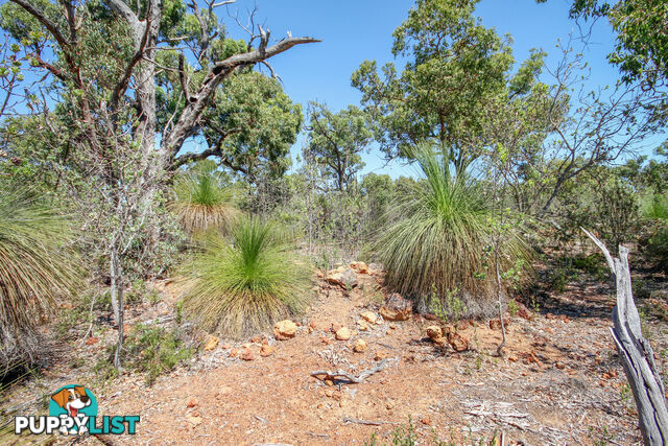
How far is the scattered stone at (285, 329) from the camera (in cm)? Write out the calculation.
Edge pixels: (273, 329), (298, 329)
Actual size ≈ 28.5 cm
Size in pixels = 298 - 273 = 25 px
Focal length ≈ 290 px
Depth = focal length × actual size / size in pixels = 290 × 28.5 / 25 = 330.6 cm
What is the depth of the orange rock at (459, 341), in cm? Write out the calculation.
Edge pixels: (449, 342), (469, 342)
Actual size ≈ 19.2 cm
Size in pixels = 469 - 449 = 20 px
Depth = focal length × actual size / size in pixels = 290 × 19.2 / 20 = 278.4 cm
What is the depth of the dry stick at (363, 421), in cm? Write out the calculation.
Edge pixels: (343, 419), (382, 424)
Actual size ≈ 26.4 cm
Size in pixels = √((382 - 343)² + (424 - 419)²) = 39 px
Depth = focal length × actual size / size in pixels = 290 × 26.4 / 39 = 196.3 cm
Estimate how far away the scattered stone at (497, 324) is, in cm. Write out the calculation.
Edge pixels: (488, 324), (509, 324)
Actual size ≈ 22.4 cm
Size in pixels = 509 - 488 = 21 px
Depth = focal length × actual size / size in pixels = 290 × 22.4 / 21 = 309.3 cm
